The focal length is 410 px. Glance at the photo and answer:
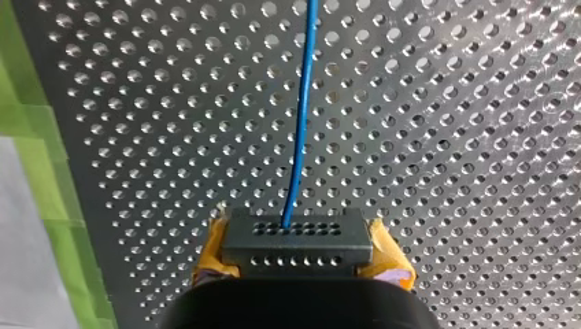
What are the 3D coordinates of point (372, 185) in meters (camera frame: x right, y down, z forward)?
(0.063, 0.008, 0.325)

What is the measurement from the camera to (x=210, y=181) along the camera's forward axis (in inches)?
13.18

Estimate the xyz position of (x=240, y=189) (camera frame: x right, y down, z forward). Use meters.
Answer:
(-0.042, 0.011, 0.337)

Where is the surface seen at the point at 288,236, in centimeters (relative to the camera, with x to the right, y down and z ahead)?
(-0.1, 1.7, 11.8)

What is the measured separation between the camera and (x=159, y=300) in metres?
0.410

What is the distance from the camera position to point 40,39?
287mm

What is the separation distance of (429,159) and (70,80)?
27.0 centimetres

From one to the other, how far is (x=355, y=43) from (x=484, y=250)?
20.6cm

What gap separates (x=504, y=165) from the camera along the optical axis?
0.308m

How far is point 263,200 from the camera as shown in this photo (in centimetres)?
34.0

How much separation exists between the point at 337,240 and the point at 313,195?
0.220 metres

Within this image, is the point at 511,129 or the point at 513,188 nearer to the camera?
the point at 511,129

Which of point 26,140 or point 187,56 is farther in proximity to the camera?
point 26,140

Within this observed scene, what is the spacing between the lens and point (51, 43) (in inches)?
11.34

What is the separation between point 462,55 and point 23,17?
29.5 centimetres

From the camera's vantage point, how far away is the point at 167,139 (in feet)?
1.055

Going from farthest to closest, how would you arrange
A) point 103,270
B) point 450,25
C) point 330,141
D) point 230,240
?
point 103,270
point 330,141
point 450,25
point 230,240

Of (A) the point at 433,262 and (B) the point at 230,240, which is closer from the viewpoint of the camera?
(B) the point at 230,240

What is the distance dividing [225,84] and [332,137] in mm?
87

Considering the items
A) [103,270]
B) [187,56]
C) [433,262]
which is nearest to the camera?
[187,56]

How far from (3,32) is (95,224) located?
0.545 feet

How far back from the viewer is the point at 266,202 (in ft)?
1.118

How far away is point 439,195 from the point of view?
32.5 centimetres
